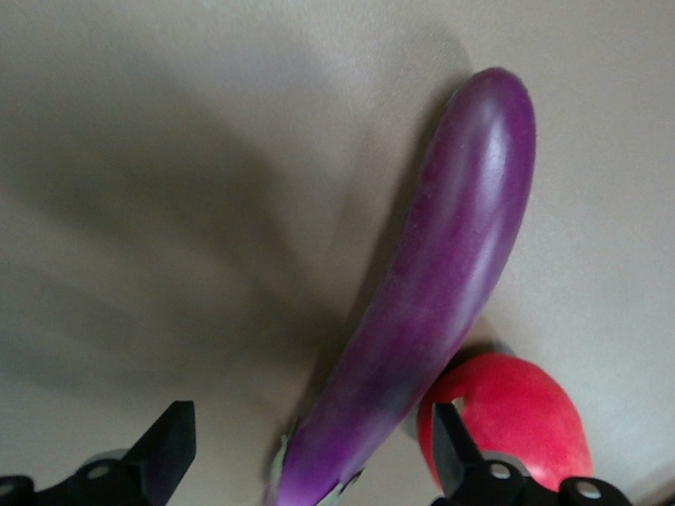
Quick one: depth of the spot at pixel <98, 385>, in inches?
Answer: Roughly 6.8 inches from the viewpoint.
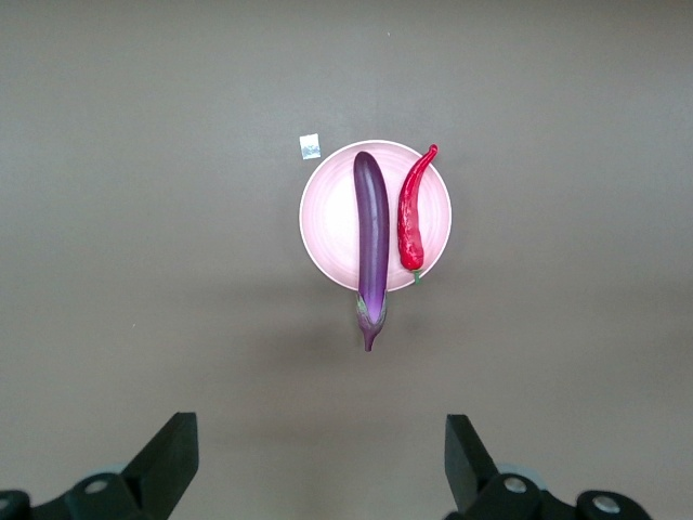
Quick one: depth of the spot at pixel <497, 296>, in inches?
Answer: Roughly 23.3 inches from the viewpoint.
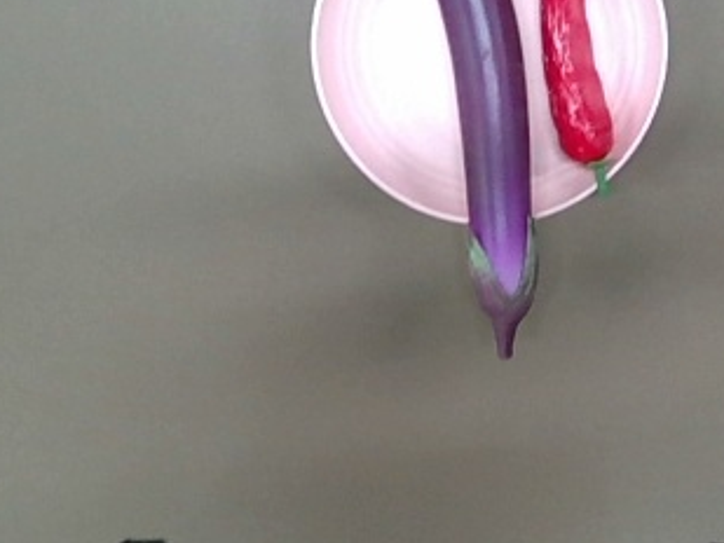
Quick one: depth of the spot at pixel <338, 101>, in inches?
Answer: Roughly 20.4 inches from the viewpoint.
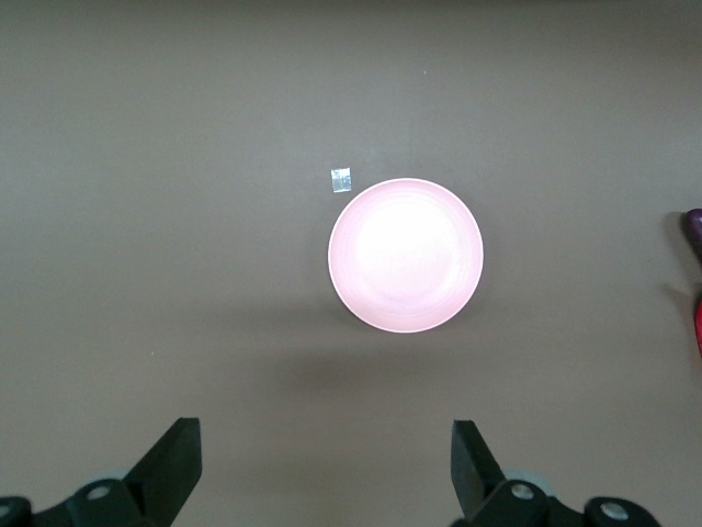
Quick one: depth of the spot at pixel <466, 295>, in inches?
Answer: Roughly 21.5 inches from the viewpoint.
